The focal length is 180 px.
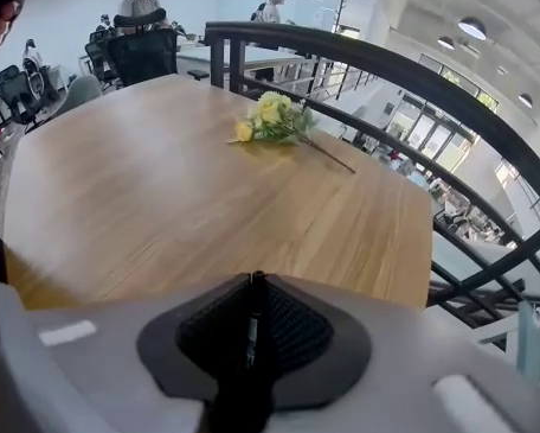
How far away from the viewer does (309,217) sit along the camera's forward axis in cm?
29.4

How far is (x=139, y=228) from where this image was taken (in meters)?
0.231

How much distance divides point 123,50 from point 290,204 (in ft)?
4.875

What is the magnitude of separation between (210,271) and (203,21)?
19.359 ft

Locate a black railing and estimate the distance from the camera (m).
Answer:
(411, 83), 0.323 m

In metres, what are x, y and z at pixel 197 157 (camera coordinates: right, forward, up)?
(-0.151, 0.335, 0.120)

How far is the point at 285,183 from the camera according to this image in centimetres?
33.0

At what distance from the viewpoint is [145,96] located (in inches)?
18.81

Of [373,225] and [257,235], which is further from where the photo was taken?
[373,225]

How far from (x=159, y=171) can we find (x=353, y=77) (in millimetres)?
3955

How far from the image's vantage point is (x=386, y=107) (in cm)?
477.9

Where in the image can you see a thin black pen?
[251, 337]

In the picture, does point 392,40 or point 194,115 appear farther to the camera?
point 392,40

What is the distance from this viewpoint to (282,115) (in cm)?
37.7

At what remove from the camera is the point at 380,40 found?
3051mm

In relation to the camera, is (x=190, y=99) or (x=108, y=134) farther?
(x=190, y=99)

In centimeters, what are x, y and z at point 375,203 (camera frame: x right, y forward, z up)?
(21.5, 33.7, 2.1)

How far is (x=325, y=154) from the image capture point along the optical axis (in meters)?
0.403

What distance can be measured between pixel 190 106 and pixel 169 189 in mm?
361
